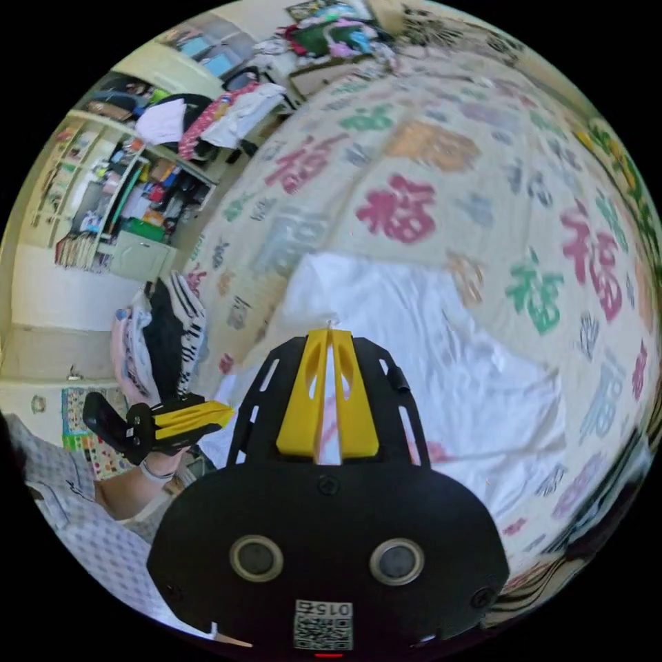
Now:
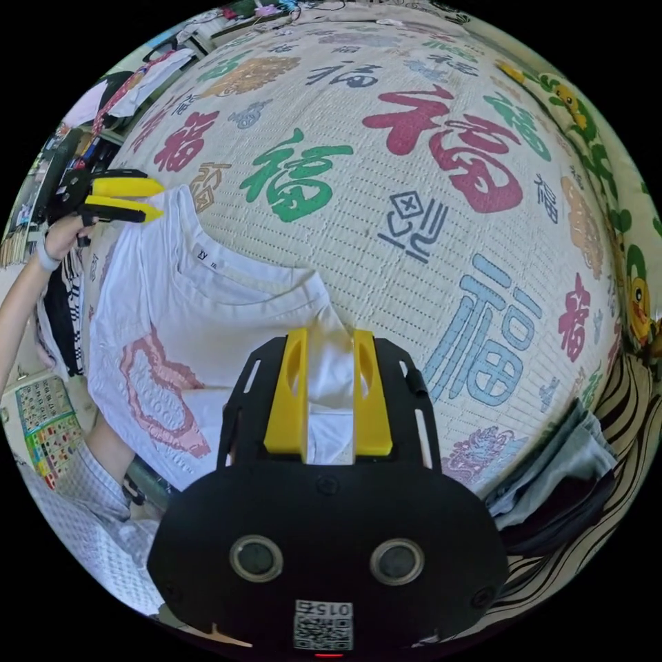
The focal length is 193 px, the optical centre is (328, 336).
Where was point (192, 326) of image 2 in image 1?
[449, 422]
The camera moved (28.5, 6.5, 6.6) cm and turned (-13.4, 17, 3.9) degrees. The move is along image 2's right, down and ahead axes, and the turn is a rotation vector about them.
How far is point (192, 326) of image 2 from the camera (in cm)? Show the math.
In image 1: (449, 422)
Lens distortion: too large to triangulate
Depth by eye: about 22.5 cm
